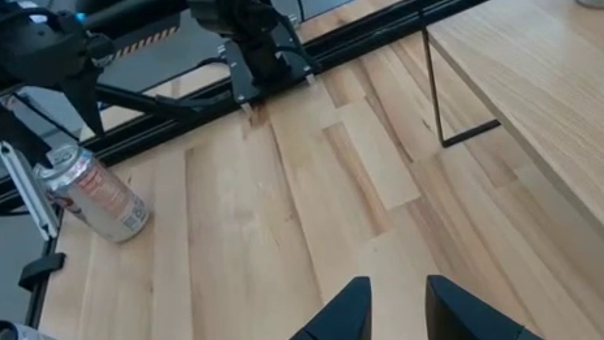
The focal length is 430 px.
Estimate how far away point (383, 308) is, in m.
0.392
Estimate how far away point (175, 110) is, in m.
0.629
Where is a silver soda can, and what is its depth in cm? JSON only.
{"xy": [86, 189], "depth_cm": 47.6}
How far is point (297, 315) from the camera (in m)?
0.410
